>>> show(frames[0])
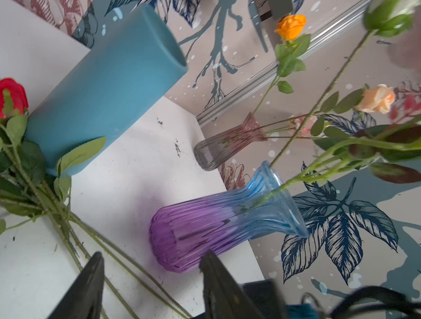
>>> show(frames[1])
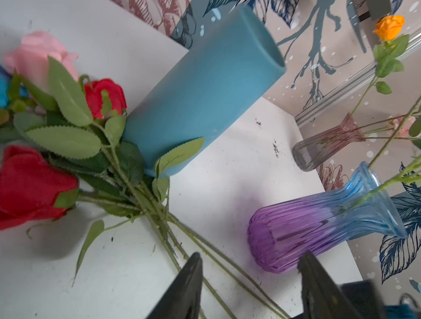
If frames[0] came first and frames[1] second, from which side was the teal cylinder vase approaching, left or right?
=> left
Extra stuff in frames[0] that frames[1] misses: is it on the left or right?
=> right
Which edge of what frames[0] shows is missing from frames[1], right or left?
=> right
